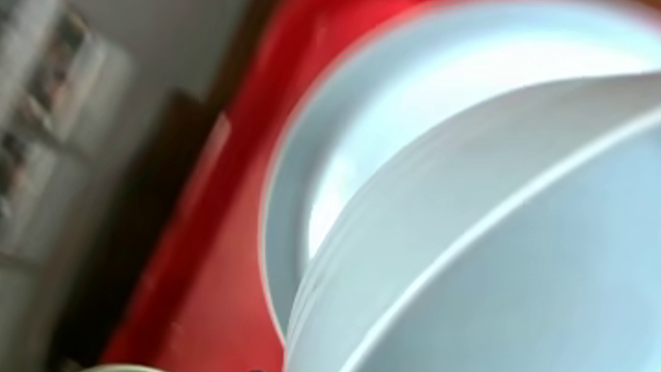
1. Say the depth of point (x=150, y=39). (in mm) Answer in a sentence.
Relative to the camera, point (x=150, y=39) sits at a depth of 255 millimetres.
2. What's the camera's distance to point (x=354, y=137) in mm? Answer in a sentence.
From the lens, point (x=354, y=137) is about 263 millimetres away.
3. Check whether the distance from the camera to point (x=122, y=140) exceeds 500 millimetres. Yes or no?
no
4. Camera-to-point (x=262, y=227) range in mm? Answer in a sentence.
Seen from the camera, point (x=262, y=227) lies at a depth of 251 millimetres.
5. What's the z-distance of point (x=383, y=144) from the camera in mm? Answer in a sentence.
The distance from the camera to point (x=383, y=144) is 261 millimetres.
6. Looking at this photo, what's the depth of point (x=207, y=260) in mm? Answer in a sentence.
In camera coordinates, point (x=207, y=260) has a depth of 277 millimetres.
